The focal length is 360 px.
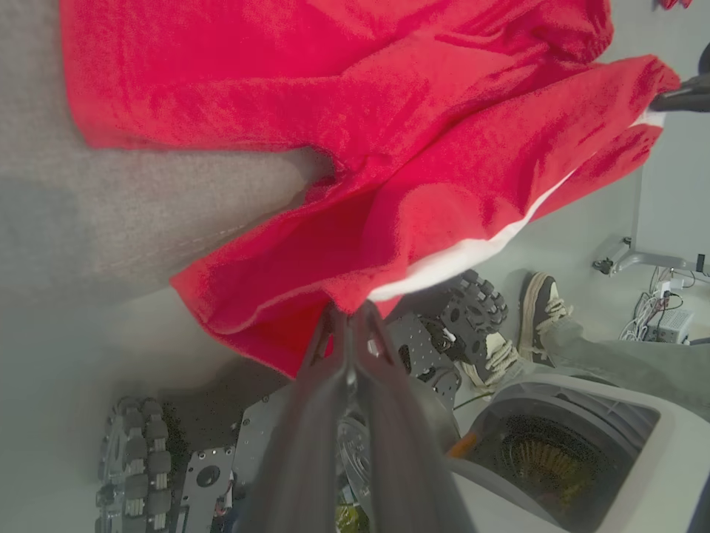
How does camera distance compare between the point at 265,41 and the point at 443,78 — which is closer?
the point at 265,41

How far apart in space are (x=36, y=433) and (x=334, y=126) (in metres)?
0.180

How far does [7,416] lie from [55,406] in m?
0.016

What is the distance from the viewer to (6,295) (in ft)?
0.401

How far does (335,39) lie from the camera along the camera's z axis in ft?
0.498

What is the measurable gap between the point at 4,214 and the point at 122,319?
5.8cm

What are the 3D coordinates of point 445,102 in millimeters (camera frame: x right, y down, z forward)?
(45, -82, 180)

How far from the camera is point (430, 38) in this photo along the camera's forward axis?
17.0 centimetres

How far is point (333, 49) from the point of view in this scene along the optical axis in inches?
6.01

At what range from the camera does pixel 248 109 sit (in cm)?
13.9

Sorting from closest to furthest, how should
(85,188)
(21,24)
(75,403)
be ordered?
(21,24), (85,188), (75,403)

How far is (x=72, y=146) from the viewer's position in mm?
119

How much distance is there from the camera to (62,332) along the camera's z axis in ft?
0.460

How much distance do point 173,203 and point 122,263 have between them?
3.1cm

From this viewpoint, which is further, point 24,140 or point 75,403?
point 75,403

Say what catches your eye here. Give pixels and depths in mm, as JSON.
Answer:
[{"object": "garment", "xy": [401, 148], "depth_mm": 174}]

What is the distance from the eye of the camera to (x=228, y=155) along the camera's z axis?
6.07 inches

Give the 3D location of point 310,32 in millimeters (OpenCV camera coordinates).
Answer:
(-18, -96, 146)
